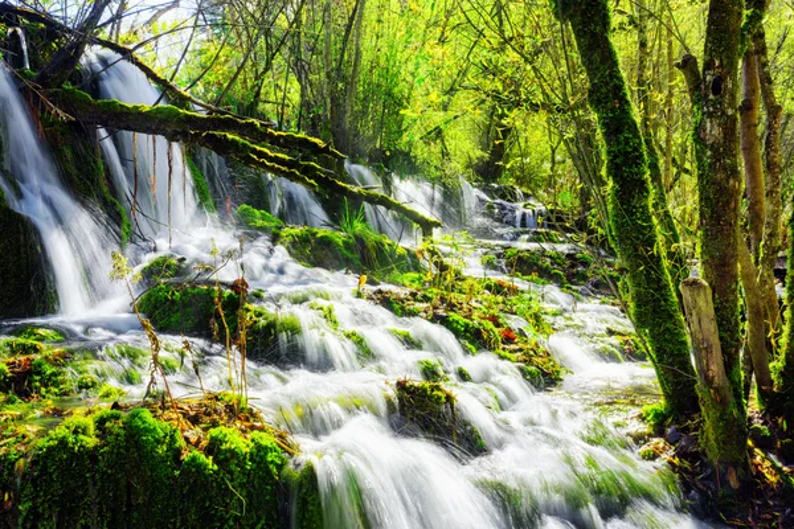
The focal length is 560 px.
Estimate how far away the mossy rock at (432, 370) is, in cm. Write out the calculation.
Opposite edges: (419, 370), (444, 371)
Actual span ≈ 23.8 cm
Span in pixels = √((444 - 419)² + (371 - 370)²) = 25 px
Distance = focal length · actual span / span in pixels = 560 · 23.8 / 25 = 533.1 cm
